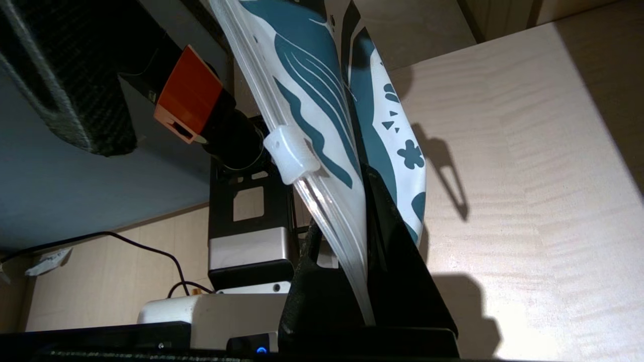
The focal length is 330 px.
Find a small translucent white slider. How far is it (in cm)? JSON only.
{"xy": [285, 144], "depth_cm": 6.9}
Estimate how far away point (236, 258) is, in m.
0.525
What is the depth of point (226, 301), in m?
0.317
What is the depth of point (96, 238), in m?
1.629
